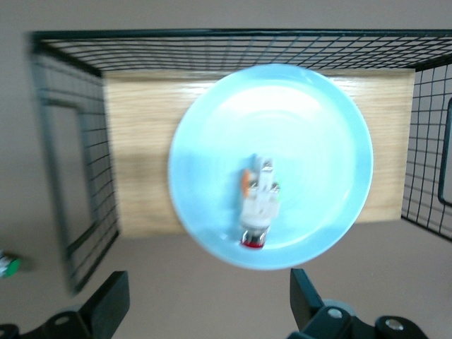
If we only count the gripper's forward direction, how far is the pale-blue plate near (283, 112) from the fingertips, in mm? 87mm or so.
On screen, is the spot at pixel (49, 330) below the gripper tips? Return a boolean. True.
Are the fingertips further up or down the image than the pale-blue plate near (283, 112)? In the image, the fingertips appear further down.
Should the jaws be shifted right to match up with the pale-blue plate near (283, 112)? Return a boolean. True
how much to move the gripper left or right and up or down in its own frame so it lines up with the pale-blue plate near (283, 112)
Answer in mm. It's 59mm right and 108mm up in the gripper's frame.
